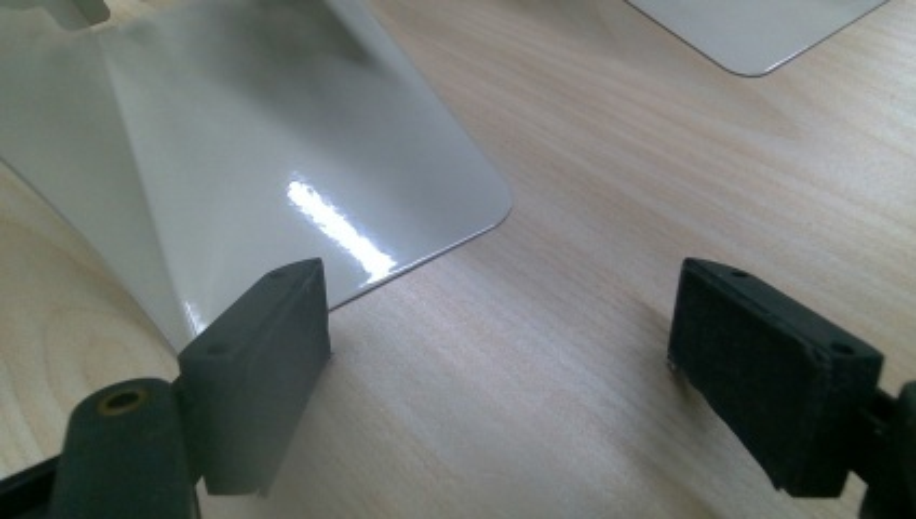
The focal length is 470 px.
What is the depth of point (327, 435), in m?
0.096
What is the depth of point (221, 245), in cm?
11.8
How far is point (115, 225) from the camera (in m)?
0.121
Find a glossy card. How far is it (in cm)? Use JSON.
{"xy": [268, 163], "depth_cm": 13.1}
